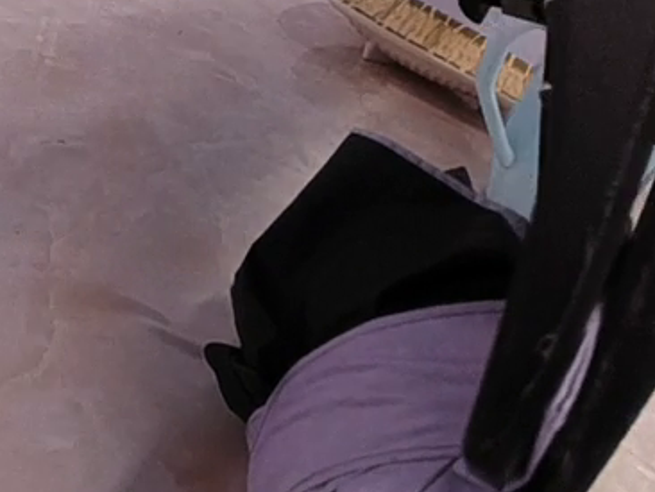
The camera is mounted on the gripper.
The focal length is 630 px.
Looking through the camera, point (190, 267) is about 7.4 in away.
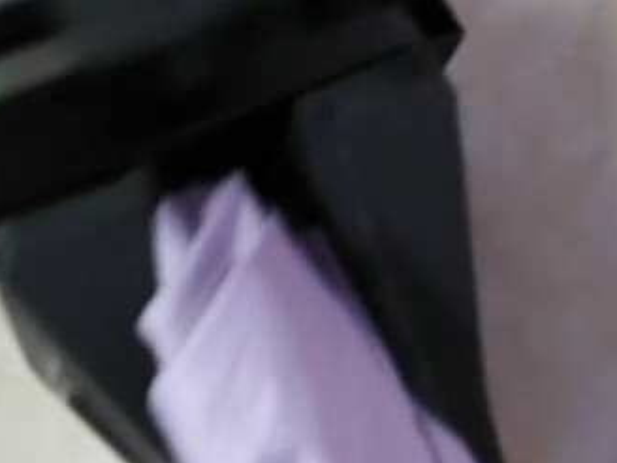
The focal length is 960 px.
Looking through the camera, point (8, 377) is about 8.3 in away.
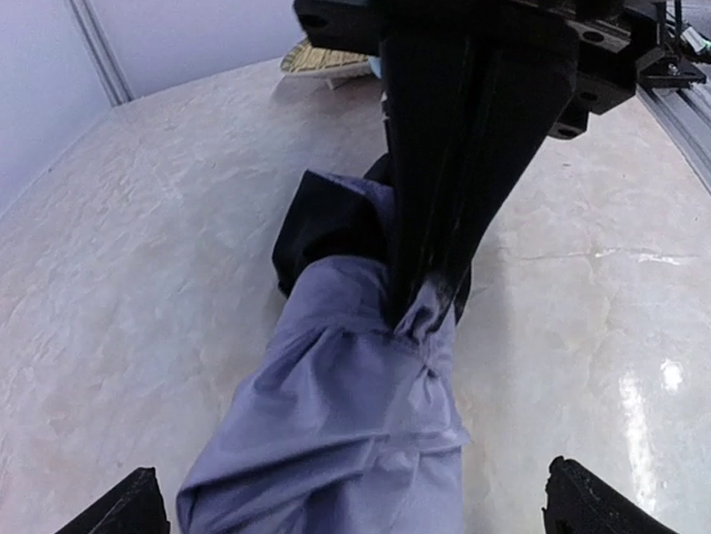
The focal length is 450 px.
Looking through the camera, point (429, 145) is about 4.0 in away.
